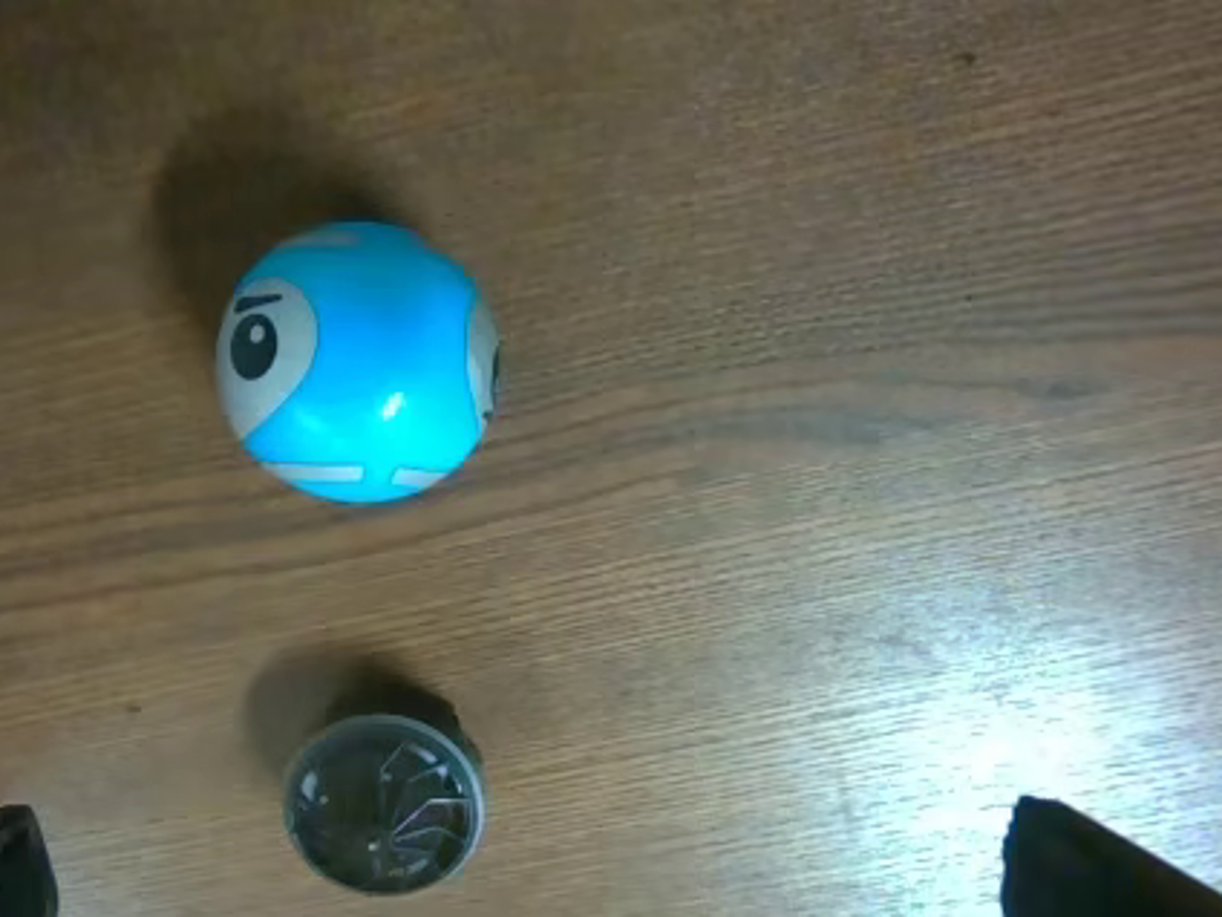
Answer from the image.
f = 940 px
(1) Bucketing x into two bins where bin 0 is the right half, which does the blue ball fall in, column 0 or column 1?
Solution: column 1
(2) Suppose the image is cut in two down the middle and only the left piece is saved. Is the blue ball in the saved piece?
Solution: yes
